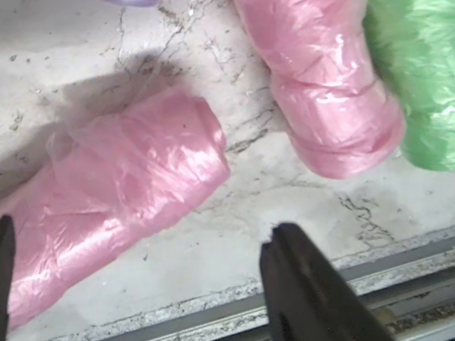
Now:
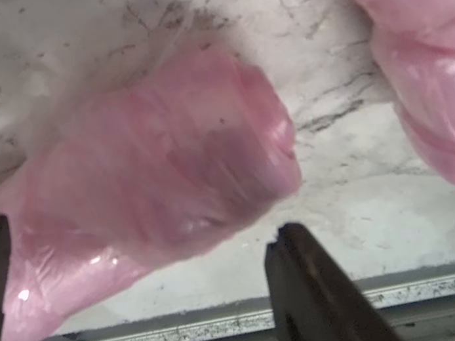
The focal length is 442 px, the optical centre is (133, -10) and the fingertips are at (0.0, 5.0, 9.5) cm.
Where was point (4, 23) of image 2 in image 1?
[33, 67]
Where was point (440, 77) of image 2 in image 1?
[307, 100]
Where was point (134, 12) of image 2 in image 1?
[121, 62]
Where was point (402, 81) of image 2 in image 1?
[288, 106]
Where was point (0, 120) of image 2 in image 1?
[17, 142]
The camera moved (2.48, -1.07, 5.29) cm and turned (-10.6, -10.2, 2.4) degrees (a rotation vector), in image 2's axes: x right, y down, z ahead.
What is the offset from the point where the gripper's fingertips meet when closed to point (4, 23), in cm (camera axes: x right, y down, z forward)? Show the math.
Match in image 1: (33, 67)
Lens distortion: small
Corrected for the turn = (33, 67) rotated by (10.6, 10.2, -2.4) degrees = (116, -14)
Disparity in x = 116 - 4 = 112 px
Pixels from centre = 116 - 133 = -17 px
Depth = (focal length * move right - pixels from centre * move ahead) / disparity = (442 * 2.48 - (-17) * 5.29) / 112 = (1096.16 - (-89.93)) / 112 = 1186.09 / 112 = 10.6 cm
Right of the camera = (x - centre x) * depth / focal length = (4 - 133) * 10.6 / 442 = -3.1 cm
Down from the camera = (y - centre y) * depth / focal length = (23 - (-10)) * 10.6 / 442 = 0.8 cm
From the fingertips = (right, down, depth) - fingertips = (-3.1, 0.8, 10.6) - (0.0, 5.0, 9.5) = (-3.1, -4.2, 1.1) cm
Would the fingertips close on that exact spot? no
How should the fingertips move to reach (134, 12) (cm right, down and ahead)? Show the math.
Match in image 1: (121, 62)
Lens distortion: small
Corrected for the turn = (121, 62) rotated by (10.6, 10.2, -2.4) degrees = (201, -21)
Disparity in x = 201 - 134 = 67 px
Pixels from centre = 201 - 133 = 68 px
Depth = (focal length * move right - pixels from centre * move ahead) / disparity = (442 * 2.48 - 68 * 5.29) / 67 = (1096.16 - 359.72) / 67 = 736.44 / 67 = 11.0 cm
Right of the camera = (x - centre x) * depth / focal length = (134 - 133) * 11.0 / 442 = 0.0 cm
Down from the camera = (y - centre y) * depth / focal length = (12 - (-10)) * 11.0 / 442 = 0.5 cm
From the fingertips = (right, down, depth) - fingertips = (0.0, 0.5, 11.0) - (0.0, 5.0, 9.5) = (0.0, -4.5, 1.5) cm
Would the fingertips close on that exact spot? no
